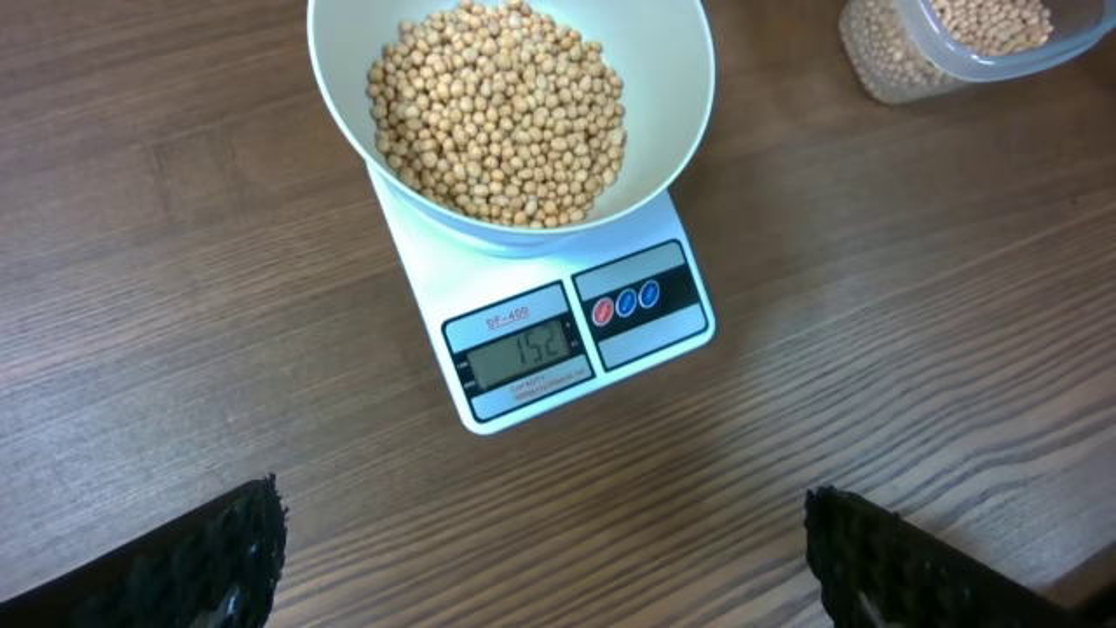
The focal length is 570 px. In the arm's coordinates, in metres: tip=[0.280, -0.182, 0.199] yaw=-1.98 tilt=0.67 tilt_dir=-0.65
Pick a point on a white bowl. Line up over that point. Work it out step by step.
White bowl: at (653, 32)
Going straight down, the gripper lands at: (483, 454)
Gap right in the image: about 0.071 m
Gap up in the image: about 0.205 m
Image right, in the arm's axes = (cos(yaw), sin(yaw)) = (cos(-1.98), sin(-1.98)) = (-0.398, -0.917)
Image up, in the arm's axes = (-sin(yaw), cos(yaw)) = (0.917, -0.398)
Move = gap right * image right + gap up * image up = 0.071 * (-0.398, -0.917) + 0.205 * (0.917, -0.398) = (0.160, -0.147) m
Goal = tip + move = (0.280, -0.182) + (0.160, -0.147) = (0.440, -0.329) m
Distance to move = sqrt(0.160^2 + (-0.147)^2) = 0.217 m
Lined up before moving (within 0.02 m)? 0.217 >= 0.02, so no
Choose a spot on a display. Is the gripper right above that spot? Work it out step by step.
Display: at (532, 348)
Going straight down, the gripper lands at: (483, 454)
Gap right in the image: about 0.023 m
Gap up in the image: about 0.056 m
Image right, in the arm's axes = (cos(yaw), sin(yaw)) = (cos(-1.98), sin(-1.98)) = (-0.398, -0.917)
Image up, in the arm's axes = (-sin(yaw), cos(yaw)) = (0.917, -0.398)
Move = gap right * image right + gap up * image up = 0.023 * (-0.398, -0.917) + 0.056 * (0.917, -0.398) = (0.042, -0.043) m
Goal = tip + move = (0.280, -0.182) + (0.042, -0.043) = (0.322, -0.225) m
Distance to move = sqrt(0.042^2 + (-0.043)^2) = 0.060 m
Lined up (within 0.02 m)? 0.060 >= 0.02, so no
